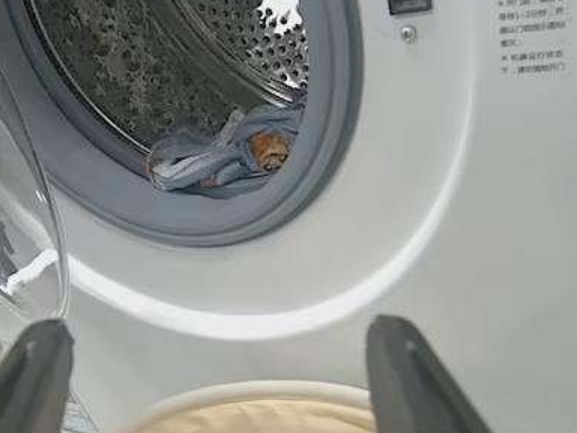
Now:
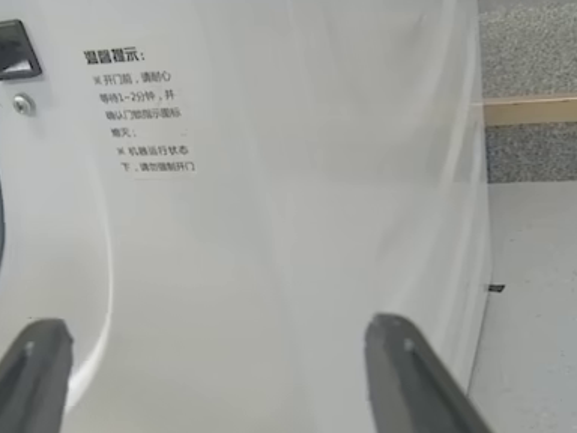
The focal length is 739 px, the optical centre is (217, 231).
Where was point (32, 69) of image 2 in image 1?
[425, 5]
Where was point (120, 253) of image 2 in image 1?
[476, 145]
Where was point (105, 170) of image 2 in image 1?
[483, 75]
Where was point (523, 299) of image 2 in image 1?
out of view
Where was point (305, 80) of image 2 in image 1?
out of view
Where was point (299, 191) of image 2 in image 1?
out of view
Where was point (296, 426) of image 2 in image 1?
out of view
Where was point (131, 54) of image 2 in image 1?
out of view
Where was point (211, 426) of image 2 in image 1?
[516, 298]
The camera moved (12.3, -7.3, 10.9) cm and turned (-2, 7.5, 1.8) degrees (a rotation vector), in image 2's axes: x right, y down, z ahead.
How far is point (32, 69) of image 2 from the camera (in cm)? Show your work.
In image 1: (425, 5)
Lens distortion: small
With the camera's turn undone = (425, 5) rotated by (2, -7.5, -1.8) degrees = (318, -22)
Parallax in x = 318 - 32 = 286 px
Pixels from centre = 318 - 217 = 101 px
Depth = (focal length × move right - pixels from centre × move ahead) / parallax = (739 × 12.3 - 101 × 10.9) / 286 = (9089.7 - 1100.9) / 286 = 7988.8 / 286 = 27.9 cm
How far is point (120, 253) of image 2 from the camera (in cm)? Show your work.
In image 1: (476, 145)
Lens distortion: small
With the camera's turn undone = (476, 145) rotated by (2, -7.5, -1.8) degrees = (369, 116)
Parallax in x = 369 - 120 = 249 px
Pixels from centre = 369 - 217 = 152 px
Depth = (focal length × move right - pixels from centre × move ahead) / parallax = (739 × 12.3 - 152 × 10.9) / 249 = (9089.7 - 1656.8) / 249 = 7432.9 / 249 = 29.9 cm
